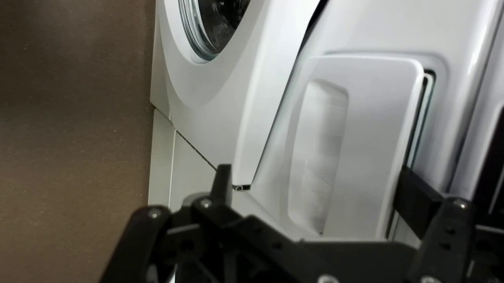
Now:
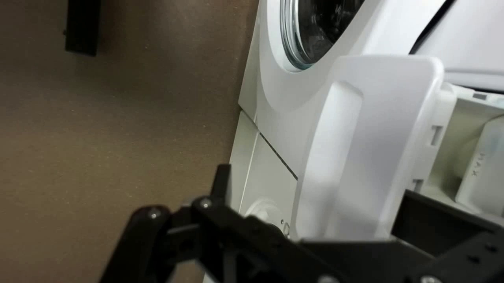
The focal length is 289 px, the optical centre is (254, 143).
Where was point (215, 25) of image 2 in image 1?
[110, 18]
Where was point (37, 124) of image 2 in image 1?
out of view
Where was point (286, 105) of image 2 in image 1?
[198, 99]
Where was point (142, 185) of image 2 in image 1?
[49, 208]
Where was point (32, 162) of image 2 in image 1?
out of view
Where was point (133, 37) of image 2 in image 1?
[4, 37]
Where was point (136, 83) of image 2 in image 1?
[19, 91]
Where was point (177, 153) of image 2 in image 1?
[88, 165]
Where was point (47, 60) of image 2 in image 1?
out of view
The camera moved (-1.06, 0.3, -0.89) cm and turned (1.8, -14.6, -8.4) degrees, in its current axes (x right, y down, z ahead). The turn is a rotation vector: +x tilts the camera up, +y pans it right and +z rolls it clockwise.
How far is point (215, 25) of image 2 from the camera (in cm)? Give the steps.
In image 1: (110, 18)
Lens distortion: small
Corrected for the turn = (110, 18) rotated by (-1.8, 14.6, 8.4) degrees = (211, 25)
Shift in x = 211 - 215 = -4 px, too small to triangulate
Depth ≈ 73.4 cm
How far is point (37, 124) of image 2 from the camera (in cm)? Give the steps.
In image 1: out of view, so can't triangulate
Depth ≈ 72.0 cm
